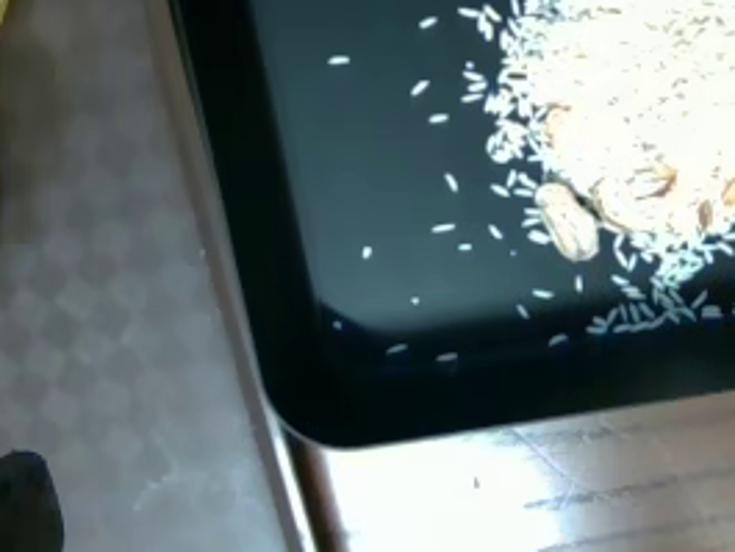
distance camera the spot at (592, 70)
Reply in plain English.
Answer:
The spot at (592, 70) sits about 10.7 inches away.
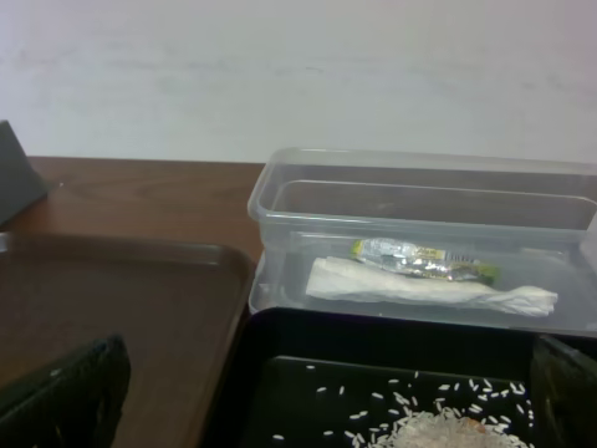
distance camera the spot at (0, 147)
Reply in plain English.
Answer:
The spot at (0, 147) sits about 18.5 inches away.
